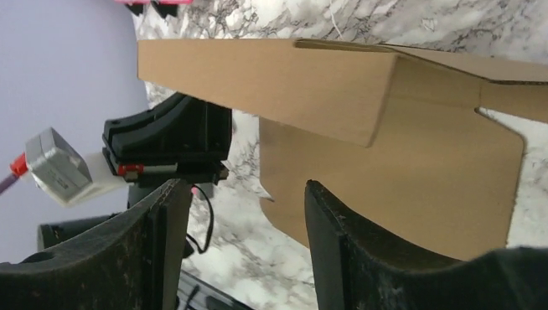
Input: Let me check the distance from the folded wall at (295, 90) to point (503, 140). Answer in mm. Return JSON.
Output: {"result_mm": 146}
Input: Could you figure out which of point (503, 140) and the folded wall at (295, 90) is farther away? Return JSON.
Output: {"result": "point (503, 140)"}
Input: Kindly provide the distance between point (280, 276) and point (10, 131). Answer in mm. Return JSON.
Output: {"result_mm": 563}
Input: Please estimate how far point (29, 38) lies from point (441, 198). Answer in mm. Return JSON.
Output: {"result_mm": 752}
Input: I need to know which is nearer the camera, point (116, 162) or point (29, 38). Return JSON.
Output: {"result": "point (116, 162)"}
